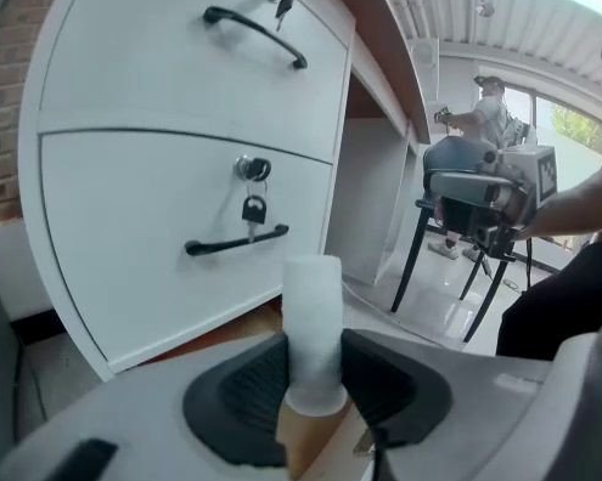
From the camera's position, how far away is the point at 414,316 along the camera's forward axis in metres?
0.64

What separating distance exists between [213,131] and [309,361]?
168 millimetres

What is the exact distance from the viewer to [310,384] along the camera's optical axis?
0.09 metres

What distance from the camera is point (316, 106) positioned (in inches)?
7.57

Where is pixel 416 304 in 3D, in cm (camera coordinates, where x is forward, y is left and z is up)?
(71.4, -51.9, -28.7)

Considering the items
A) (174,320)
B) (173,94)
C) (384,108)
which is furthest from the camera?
(384,108)

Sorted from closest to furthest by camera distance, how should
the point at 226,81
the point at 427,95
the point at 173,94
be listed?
1. the point at 173,94
2. the point at 226,81
3. the point at 427,95

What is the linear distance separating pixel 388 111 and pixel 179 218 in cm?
53.6

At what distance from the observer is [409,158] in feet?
2.57

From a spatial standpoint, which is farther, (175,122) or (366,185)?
(366,185)

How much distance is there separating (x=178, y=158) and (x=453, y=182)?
9.80 inches

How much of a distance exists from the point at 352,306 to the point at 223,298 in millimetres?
610

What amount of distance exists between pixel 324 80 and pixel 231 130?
15.0cm

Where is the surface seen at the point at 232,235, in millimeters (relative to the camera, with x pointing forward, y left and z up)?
(162, 62, 5)

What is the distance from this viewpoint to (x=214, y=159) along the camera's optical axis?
129 millimetres

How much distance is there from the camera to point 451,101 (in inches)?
67.90

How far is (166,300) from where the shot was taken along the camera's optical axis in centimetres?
12.5

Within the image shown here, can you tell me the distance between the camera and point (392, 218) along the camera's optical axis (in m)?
0.69

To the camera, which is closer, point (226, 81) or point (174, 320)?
point (226, 81)

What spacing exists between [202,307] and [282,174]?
155 mm

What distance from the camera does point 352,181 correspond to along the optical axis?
2.465 feet

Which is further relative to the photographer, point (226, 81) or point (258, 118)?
point (258, 118)

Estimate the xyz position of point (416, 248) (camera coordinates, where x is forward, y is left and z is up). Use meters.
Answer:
(0.552, -0.387, -0.025)
